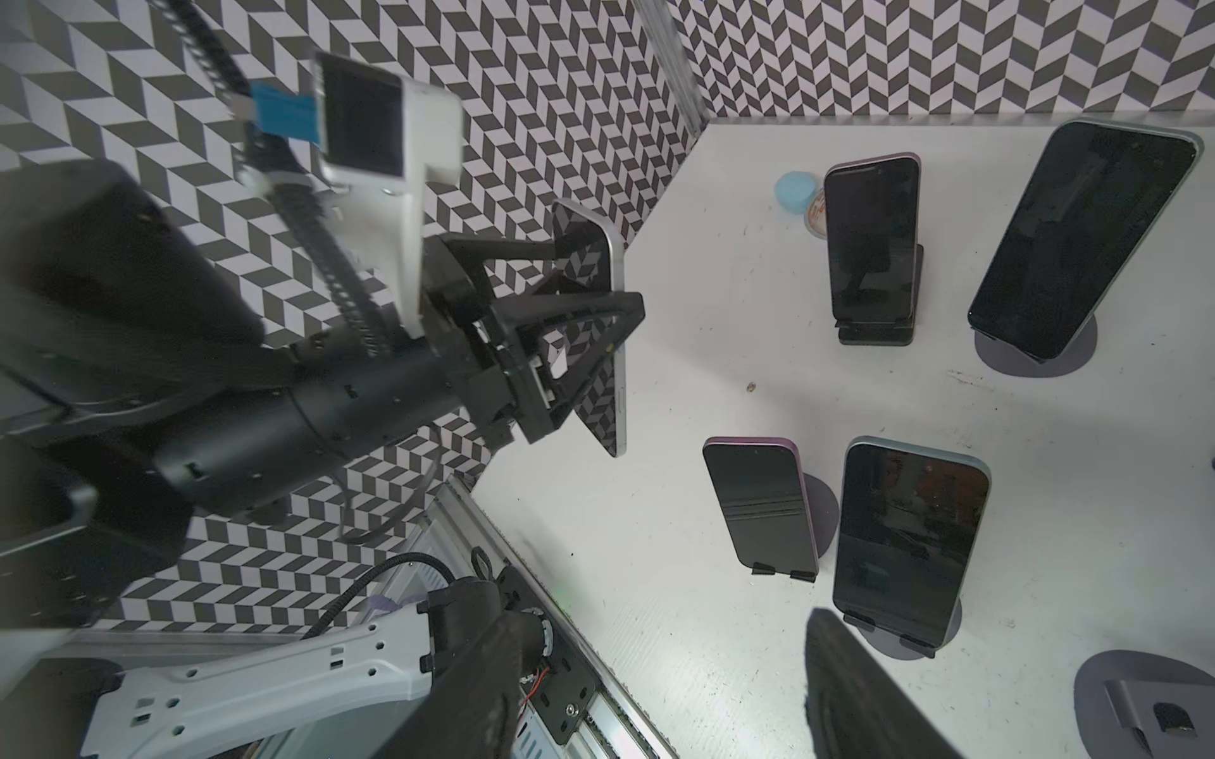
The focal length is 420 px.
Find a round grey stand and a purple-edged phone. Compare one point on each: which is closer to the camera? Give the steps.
Round grey stand: at (1002, 357), depth ≈ 37.4 cm
Purple-edged phone: at (753, 465), depth ≈ 30.5 cm
Compare the depths: 30.5 < 37.4
Answer: purple-edged phone
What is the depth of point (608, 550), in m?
0.494
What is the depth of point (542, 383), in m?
0.217
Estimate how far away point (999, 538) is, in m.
0.329
